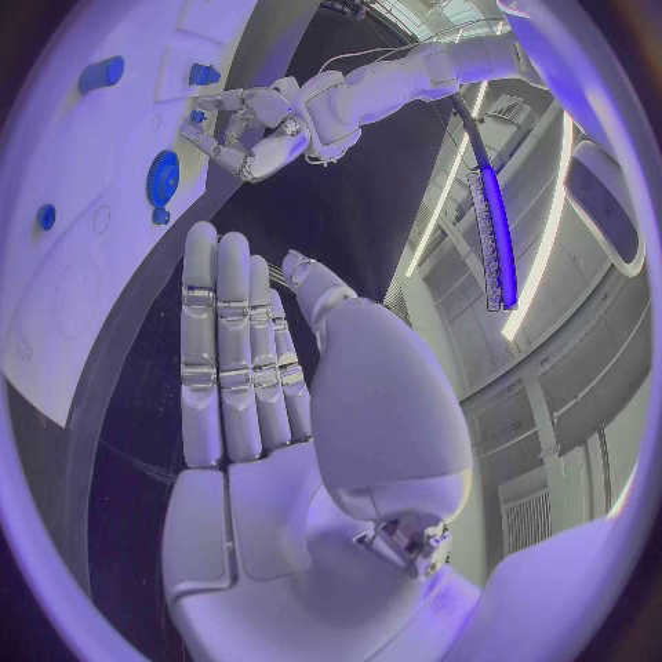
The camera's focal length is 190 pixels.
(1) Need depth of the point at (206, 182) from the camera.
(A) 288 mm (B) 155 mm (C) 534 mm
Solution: A
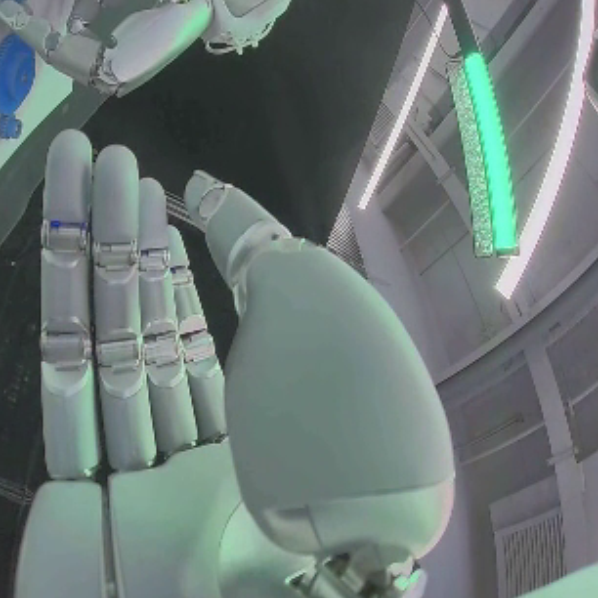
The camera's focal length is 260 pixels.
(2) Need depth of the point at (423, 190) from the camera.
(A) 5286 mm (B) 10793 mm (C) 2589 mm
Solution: C
